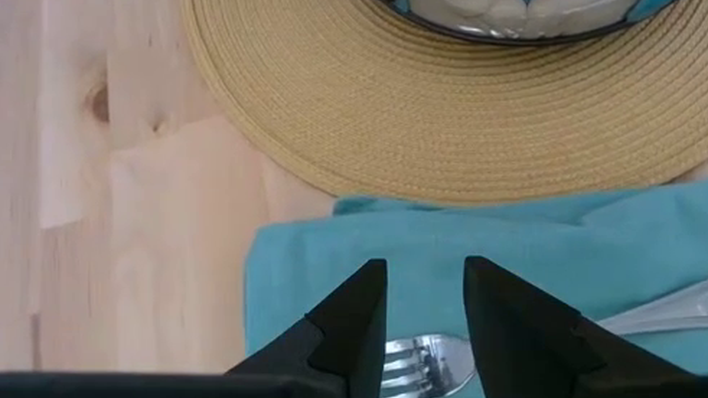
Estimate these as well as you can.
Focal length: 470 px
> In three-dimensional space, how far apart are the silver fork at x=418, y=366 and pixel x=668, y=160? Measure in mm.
152
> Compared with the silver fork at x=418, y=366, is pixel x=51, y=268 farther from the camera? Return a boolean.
true
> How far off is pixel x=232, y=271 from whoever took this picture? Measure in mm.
243
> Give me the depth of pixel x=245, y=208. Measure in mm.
251
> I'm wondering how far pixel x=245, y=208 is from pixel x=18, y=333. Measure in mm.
137
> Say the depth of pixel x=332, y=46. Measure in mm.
267
